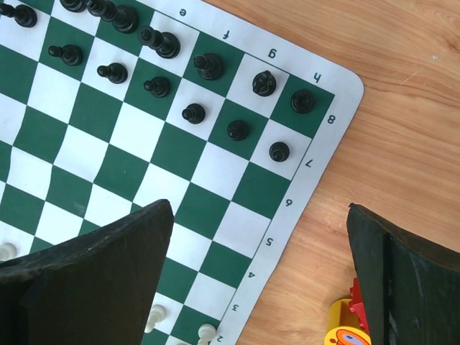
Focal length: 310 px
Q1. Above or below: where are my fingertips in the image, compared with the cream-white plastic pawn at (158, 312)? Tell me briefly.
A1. The fingertips appear above the cream-white plastic pawn at (158, 312) in the image.

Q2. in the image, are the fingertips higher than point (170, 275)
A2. Yes.

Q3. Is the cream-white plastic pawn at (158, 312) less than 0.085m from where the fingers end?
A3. no

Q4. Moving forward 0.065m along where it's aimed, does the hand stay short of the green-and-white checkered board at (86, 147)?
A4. yes

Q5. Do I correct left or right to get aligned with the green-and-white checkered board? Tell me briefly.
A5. Looks like left.

